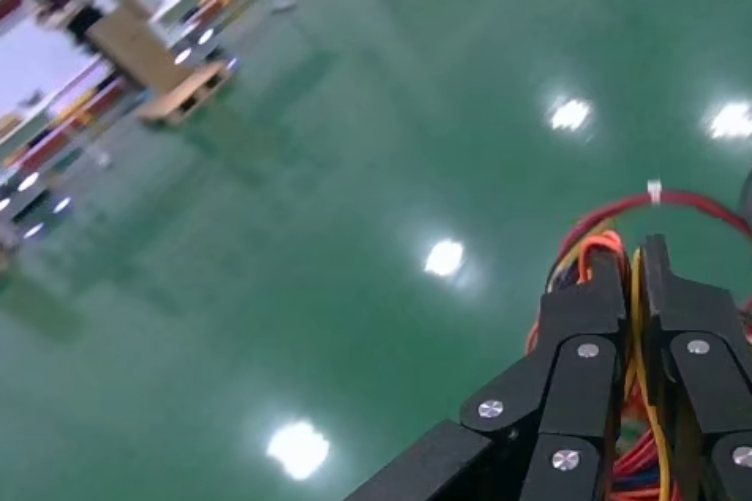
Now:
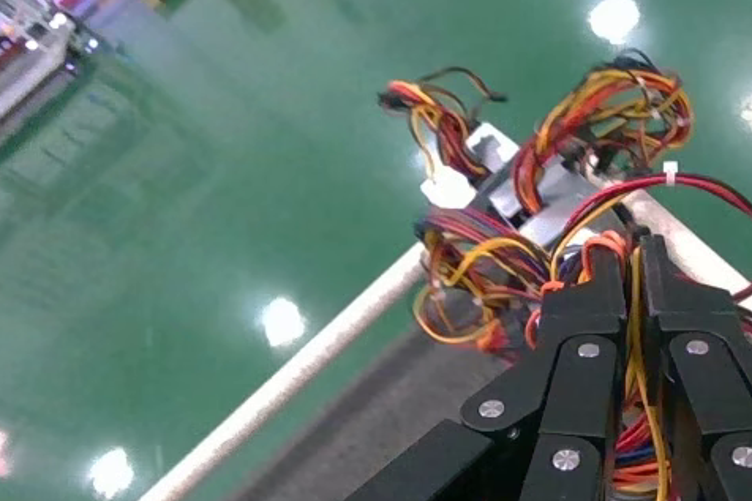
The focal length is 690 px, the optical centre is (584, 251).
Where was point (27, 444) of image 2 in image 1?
out of view
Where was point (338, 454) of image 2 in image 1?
out of view
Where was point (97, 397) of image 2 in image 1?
out of view
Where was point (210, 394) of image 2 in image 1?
out of view
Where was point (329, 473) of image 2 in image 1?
out of view
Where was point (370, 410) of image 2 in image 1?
out of view
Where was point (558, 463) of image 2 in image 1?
on the gripper
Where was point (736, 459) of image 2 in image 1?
on the gripper
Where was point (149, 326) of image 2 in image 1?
out of view
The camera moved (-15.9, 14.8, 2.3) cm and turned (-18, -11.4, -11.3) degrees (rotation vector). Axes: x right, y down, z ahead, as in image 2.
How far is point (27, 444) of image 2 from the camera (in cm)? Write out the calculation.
Match in image 1: out of view, so can't triangulate
Depth ≈ 273.5 cm
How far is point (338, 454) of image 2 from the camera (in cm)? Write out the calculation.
Match in image 1: out of view, so can't triangulate
Depth ≈ 69.1 cm
